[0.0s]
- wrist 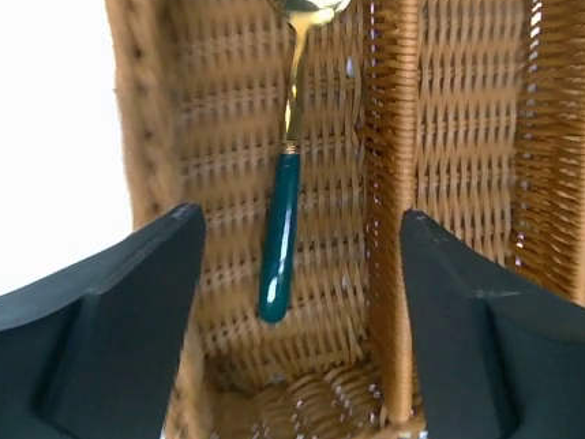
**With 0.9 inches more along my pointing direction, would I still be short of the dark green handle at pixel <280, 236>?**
yes

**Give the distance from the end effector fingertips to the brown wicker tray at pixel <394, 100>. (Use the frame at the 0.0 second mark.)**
approx. 3.2 inches

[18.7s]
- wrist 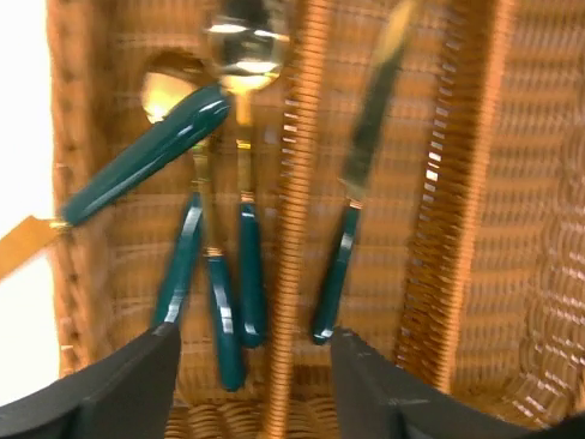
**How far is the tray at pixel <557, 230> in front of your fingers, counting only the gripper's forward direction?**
approx. 5.0 inches

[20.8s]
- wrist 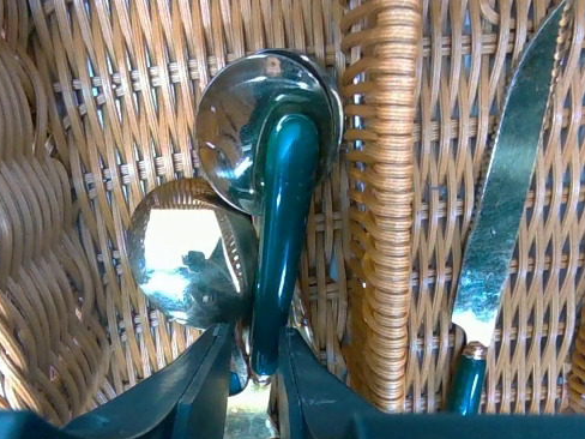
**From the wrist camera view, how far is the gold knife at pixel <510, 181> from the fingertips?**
approx. 3.8 inches

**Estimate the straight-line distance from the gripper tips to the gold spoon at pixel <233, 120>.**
approx. 2.5 inches

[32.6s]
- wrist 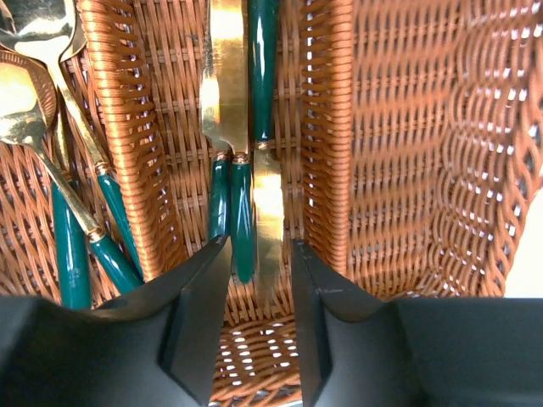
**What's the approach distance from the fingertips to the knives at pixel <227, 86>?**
approx. 2.6 inches

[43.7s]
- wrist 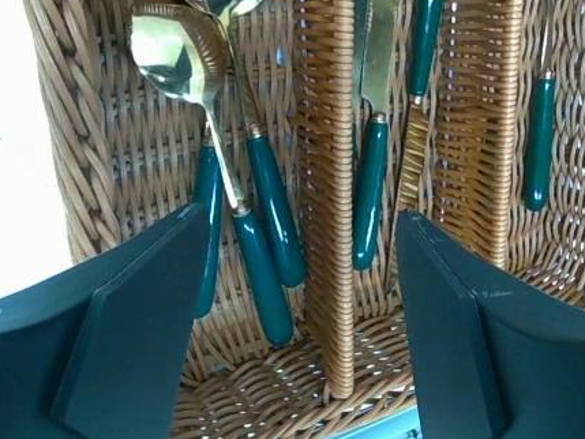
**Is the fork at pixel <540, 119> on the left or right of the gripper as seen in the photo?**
right

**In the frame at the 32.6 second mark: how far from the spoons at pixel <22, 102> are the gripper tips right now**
approx. 4.9 inches

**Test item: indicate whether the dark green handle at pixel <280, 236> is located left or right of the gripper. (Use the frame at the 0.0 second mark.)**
left

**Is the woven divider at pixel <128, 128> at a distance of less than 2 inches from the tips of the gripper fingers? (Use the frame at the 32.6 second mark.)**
no

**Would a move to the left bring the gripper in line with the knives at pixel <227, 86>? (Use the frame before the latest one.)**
yes

